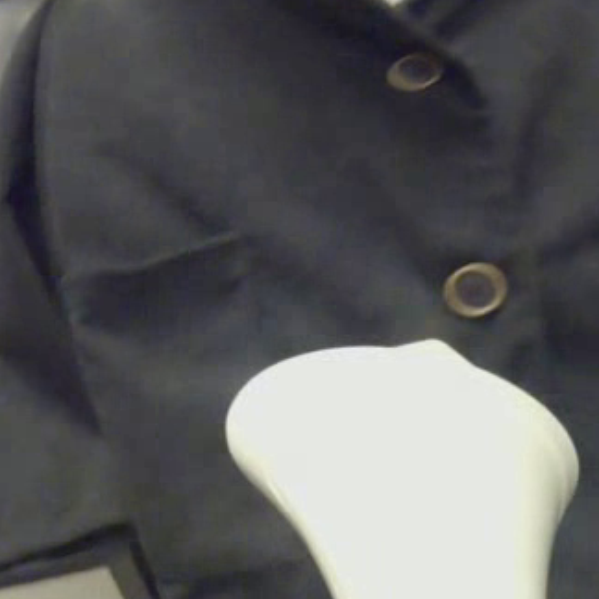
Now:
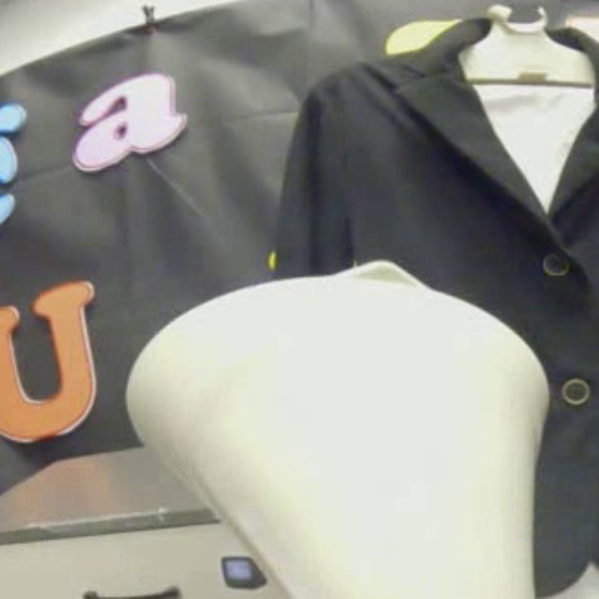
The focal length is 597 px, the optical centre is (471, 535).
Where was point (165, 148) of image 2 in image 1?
out of view
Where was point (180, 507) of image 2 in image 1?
out of view
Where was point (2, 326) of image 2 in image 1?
out of view
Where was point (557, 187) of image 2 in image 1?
out of view
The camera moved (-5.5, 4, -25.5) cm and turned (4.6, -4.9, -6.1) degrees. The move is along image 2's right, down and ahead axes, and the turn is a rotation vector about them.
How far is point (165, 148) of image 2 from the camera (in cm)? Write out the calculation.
Same point in image 1: out of view, so can't triangulate
Depth ~ 65.3 cm
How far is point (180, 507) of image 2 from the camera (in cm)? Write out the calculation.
Same point in image 1: out of view, so can't triangulate
Depth ~ 49.5 cm
